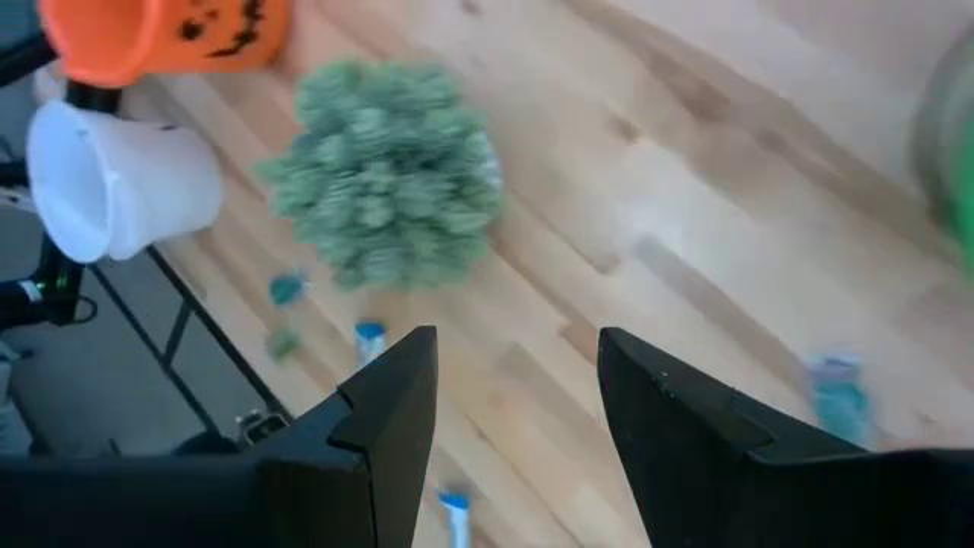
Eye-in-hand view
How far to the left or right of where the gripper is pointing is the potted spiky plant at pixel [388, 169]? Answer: left: 6 cm
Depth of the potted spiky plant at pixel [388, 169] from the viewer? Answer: approximately 26 cm
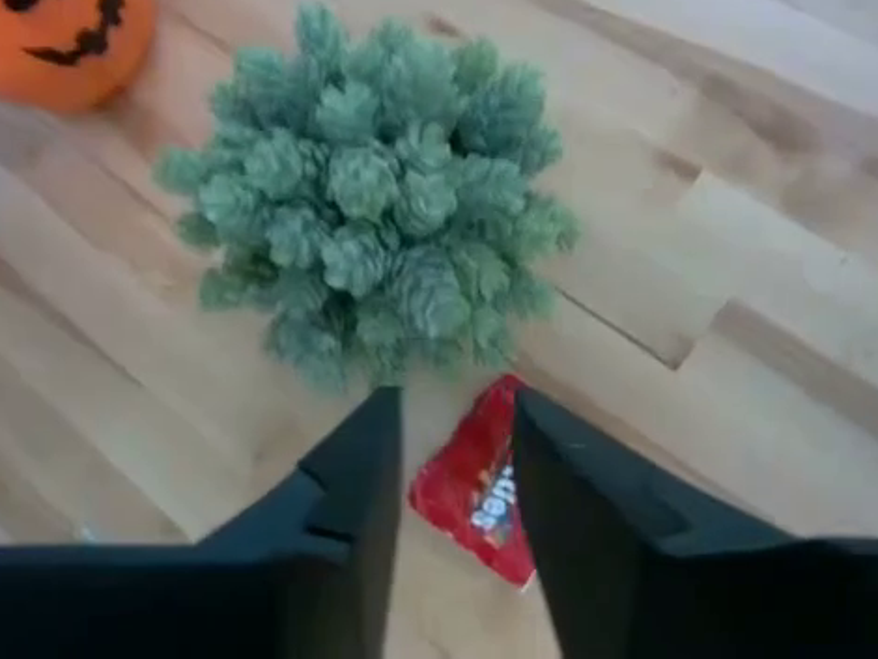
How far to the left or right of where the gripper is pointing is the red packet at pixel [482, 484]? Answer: right: 2 cm
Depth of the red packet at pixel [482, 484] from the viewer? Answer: approximately 29 cm
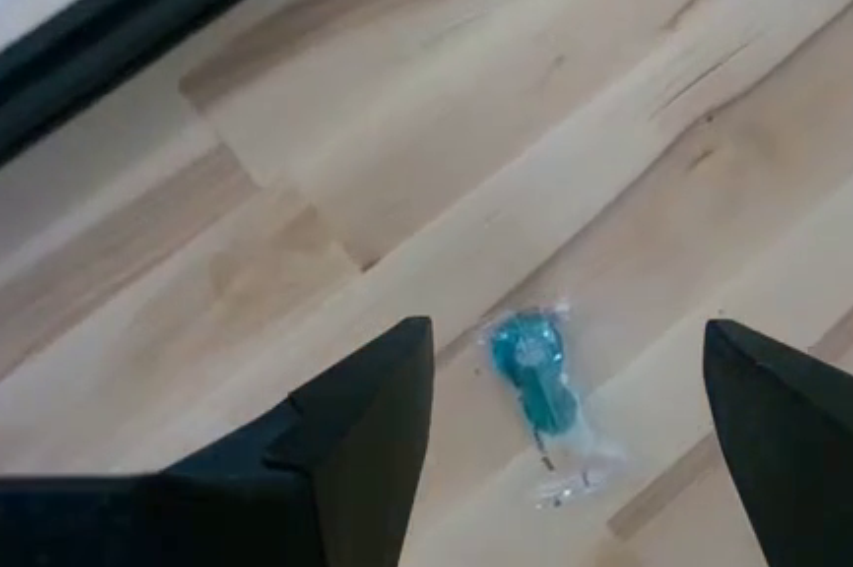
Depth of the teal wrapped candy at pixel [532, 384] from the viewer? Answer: approximately 23 cm
